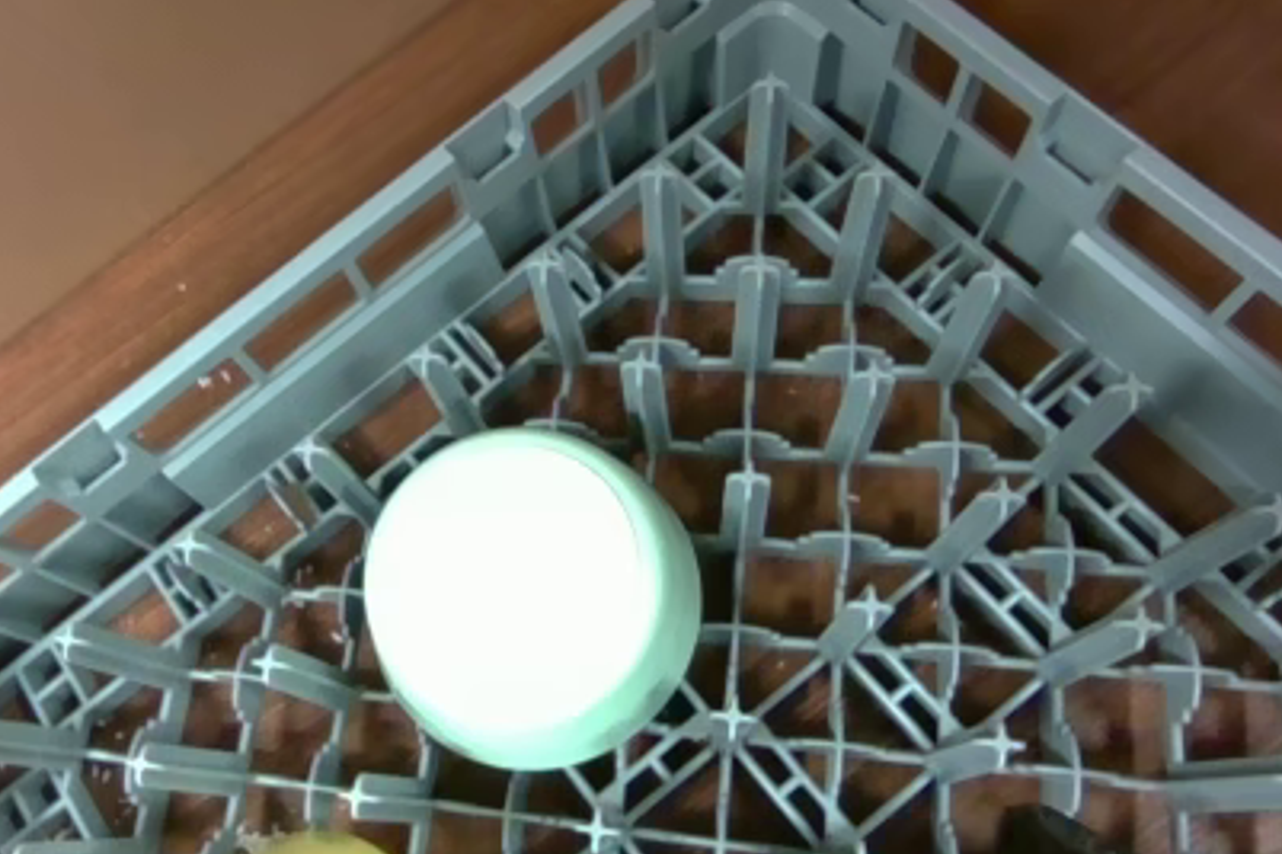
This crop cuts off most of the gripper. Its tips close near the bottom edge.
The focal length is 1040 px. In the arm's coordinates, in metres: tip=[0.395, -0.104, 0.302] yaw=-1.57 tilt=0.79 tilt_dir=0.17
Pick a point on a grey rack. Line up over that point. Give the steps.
Grey rack: pixel (123, 474)
Spot straight below the gripper: (638, 852)
Gap right in the image: about -0.187 m
Gap up in the image: about 0.134 m
Image right, in the arm's axes = (cos(yaw), sin(yaw)) = (cos(-1.57), sin(-1.57)) = (0.001, -1.000)
Image up, in the arm's axes = (-sin(yaw), cos(yaw)) = (1.000, 0.001)
Move = gap right * image right + gap up * image up = -0.187 * (0.001, -1.000) + 0.134 * (1.000, 0.001) = (0.134, 0.187) m
Target = tip + move = (0.395, -0.104) + (0.134, 0.187) = (0.529, 0.083) m
Distance to move = sqrt(0.134^2 + 0.187^2) = 0.230 m
Already lined up (within 0.02 m)? 0.230 >= 0.02, so no
